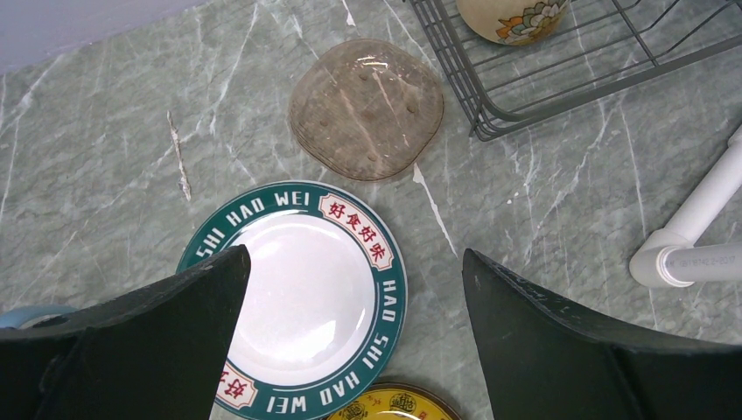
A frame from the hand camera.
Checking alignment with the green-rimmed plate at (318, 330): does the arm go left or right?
left
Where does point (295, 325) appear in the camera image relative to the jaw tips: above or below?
below
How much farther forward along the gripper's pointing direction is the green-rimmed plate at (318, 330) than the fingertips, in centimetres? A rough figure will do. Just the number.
5
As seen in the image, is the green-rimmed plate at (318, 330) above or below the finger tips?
below
